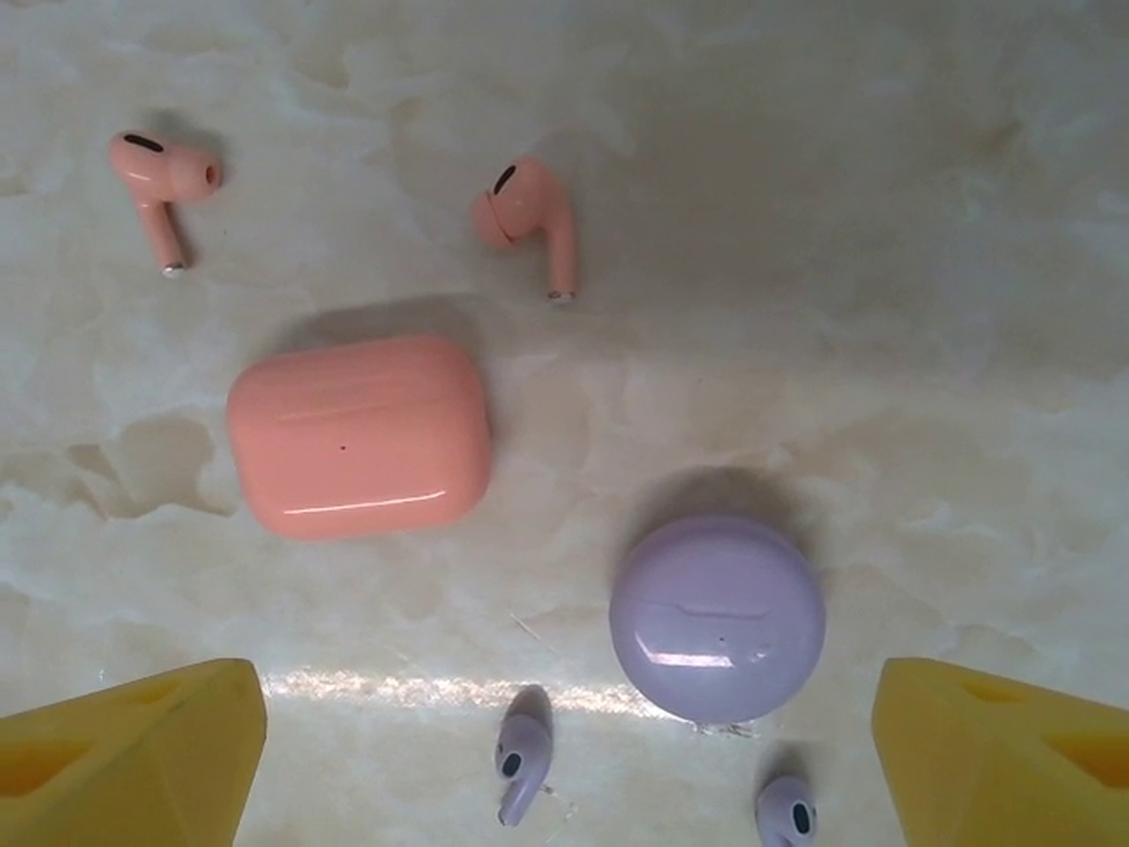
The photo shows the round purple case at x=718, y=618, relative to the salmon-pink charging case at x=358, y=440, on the right.
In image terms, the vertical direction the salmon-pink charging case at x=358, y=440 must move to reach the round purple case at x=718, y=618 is down.
